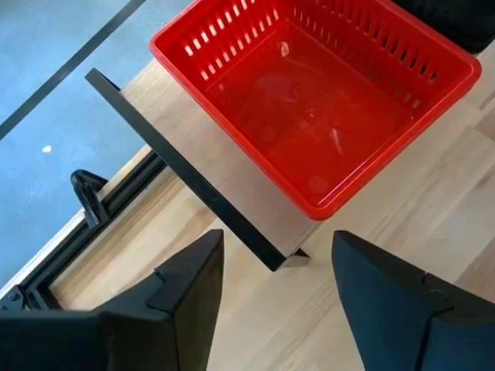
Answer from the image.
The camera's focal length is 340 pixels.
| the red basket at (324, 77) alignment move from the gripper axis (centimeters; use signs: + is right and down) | (4, -5) |
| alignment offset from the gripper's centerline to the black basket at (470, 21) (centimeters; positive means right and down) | (11, -8) |
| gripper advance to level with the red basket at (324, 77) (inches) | 6 |
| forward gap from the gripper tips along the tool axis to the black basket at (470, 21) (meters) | 0.10 |
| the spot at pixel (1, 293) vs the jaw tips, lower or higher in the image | lower |
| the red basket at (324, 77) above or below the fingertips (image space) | above |
